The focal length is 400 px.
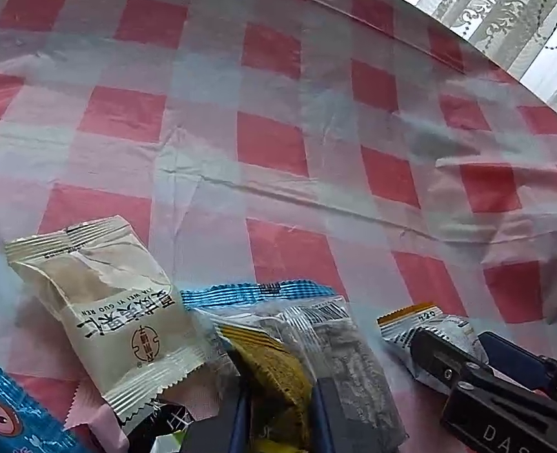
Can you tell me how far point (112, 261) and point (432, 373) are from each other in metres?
0.161

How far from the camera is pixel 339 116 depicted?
1.153 ft

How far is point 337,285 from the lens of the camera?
0.230 m

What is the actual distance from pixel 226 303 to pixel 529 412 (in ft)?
0.432

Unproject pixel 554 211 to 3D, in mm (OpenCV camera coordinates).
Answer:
(266, -24, 319)

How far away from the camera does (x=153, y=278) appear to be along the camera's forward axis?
0.157 meters

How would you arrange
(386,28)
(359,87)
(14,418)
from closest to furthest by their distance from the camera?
1. (14,418)
2. (359,87)
3. (386,28)

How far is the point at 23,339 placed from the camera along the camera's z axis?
0.420ft

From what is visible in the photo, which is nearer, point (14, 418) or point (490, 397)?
point (14, 418)

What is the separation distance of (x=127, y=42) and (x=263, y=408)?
0.303 metres

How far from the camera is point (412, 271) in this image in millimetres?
276

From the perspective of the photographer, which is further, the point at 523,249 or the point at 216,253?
the point at 523,249

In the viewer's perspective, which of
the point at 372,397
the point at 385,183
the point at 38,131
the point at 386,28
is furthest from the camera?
the point at 386,28

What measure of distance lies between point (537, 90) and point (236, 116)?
25.52 inches

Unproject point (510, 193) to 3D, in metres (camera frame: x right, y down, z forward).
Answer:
(0.229, -0.040, 0.348)

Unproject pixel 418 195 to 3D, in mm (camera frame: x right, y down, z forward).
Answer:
(127, -30, 348)

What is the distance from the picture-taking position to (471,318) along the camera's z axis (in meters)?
0.269

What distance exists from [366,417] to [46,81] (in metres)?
0.301

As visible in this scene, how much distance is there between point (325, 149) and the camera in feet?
1.063

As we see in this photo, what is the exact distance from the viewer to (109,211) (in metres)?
0.196

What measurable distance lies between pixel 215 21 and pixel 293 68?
0.085 m

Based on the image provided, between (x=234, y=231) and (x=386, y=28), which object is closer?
(x=234, y=231)

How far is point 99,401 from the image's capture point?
108mm
